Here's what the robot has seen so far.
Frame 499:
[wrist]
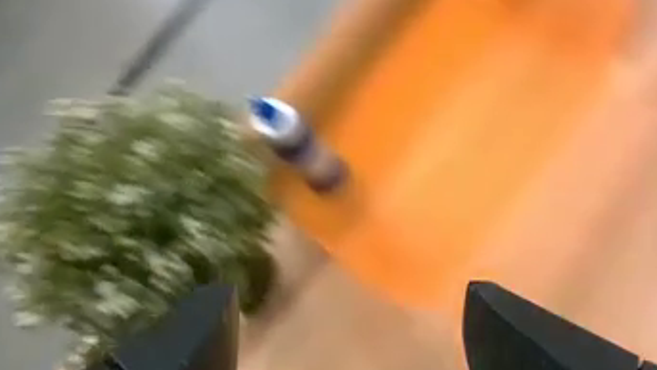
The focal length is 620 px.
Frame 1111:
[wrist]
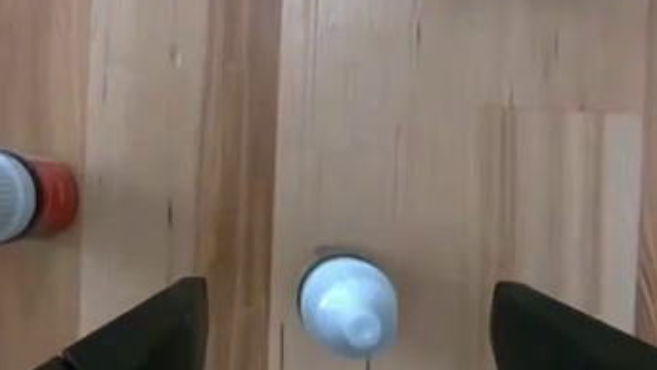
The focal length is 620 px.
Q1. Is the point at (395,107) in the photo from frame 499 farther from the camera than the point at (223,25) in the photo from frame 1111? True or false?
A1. True

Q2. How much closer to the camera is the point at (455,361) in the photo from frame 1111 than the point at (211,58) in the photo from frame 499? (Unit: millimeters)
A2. 1607 millimeters

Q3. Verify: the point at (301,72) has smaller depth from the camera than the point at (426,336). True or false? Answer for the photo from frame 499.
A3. False

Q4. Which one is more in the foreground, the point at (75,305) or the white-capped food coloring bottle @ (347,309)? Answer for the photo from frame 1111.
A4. The white-capped food coloring bottle @ (347,309)

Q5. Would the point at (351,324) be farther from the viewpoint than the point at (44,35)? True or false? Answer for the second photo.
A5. False

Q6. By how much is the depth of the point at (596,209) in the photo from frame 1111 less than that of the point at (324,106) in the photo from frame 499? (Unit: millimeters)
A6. 384 millimeters

